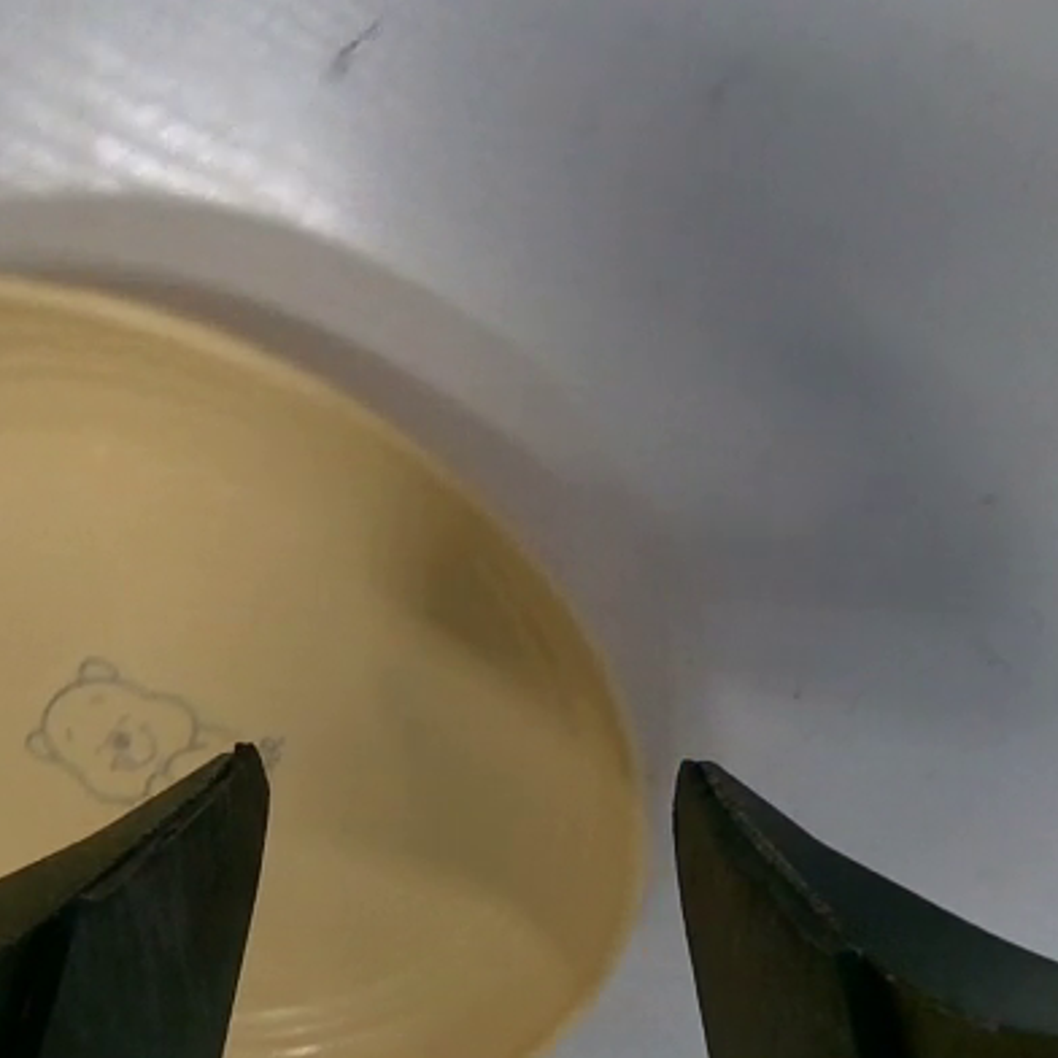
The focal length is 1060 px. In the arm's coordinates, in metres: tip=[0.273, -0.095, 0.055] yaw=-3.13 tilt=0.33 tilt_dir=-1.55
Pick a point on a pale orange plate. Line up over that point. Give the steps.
Pale orange plate: at (6, 549)
Spot straight below the gripper: (480, 617)
Gap right in the image: about -0.084 m
Gap up in the image: about 0.011 m
Image right, in the arm's axes = (cos(yaw), sin(yaw)) = (cos(-3.13), sin(-3.13)) = (-1.000, -0.012)
Image up, in the arm's axes = (-sin(yaw), cos(yaw)) = (0.012, -1.000)
Move = gap right * image right + gap up * image up = -0.084 * (-1.000, -0.012) + 0.011 * (0.012, -1.000) = (0.084, -0.010) m
Goal = tip + move = (0.273, -0.095) + (0.084, -0.010) = (0.357, -0.105) m
Length of the move = sqrt(0.084^2 + (-0.010)^2) = 0.085 m
Lined up already (within 0.02 m)? 0.085 >= 0.02, so no
